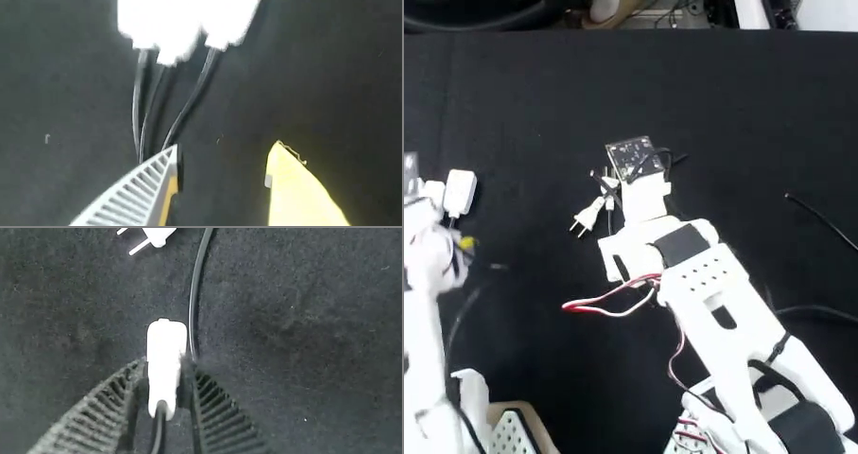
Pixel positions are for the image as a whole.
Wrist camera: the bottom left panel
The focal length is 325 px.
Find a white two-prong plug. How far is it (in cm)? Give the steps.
Pixel: (166, 361)
Edge pixels: (148, 368), (180, 370)
Apparent span = sqrt((180 - 148)^2 + (370 - 368)^2) = 32 px
True span: about 1.2 cm
Distance = focal length * true span / apparent span = 325 * 1.2 / 32 = 12.2 cm
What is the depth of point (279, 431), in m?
0.181
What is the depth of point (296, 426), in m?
0.180
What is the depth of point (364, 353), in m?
0.172
